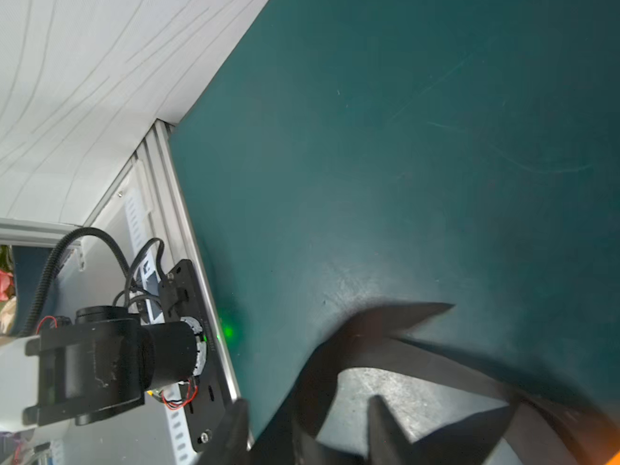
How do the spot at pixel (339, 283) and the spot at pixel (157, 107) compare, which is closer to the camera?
spot at pixel (339, 283)
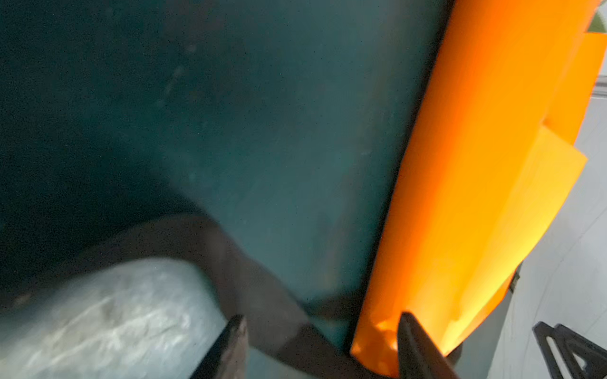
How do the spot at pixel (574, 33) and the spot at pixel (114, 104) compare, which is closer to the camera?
spot at pixel (114, 104)
